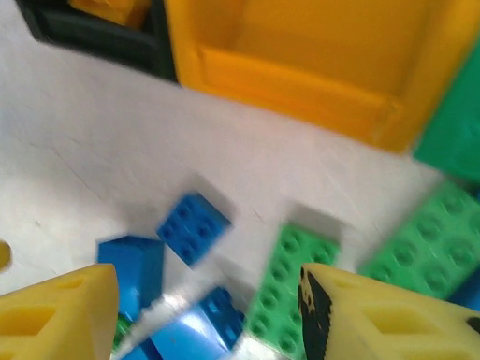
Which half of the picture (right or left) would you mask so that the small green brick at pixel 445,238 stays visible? Left.
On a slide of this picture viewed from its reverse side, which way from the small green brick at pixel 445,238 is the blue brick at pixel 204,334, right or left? Right.
